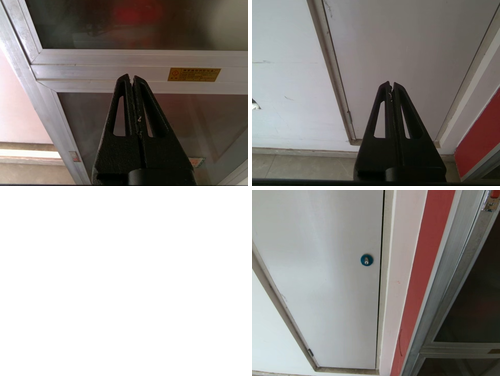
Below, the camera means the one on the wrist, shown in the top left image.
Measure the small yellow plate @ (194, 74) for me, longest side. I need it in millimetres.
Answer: 93 mm
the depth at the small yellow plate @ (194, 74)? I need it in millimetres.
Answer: 350 mm
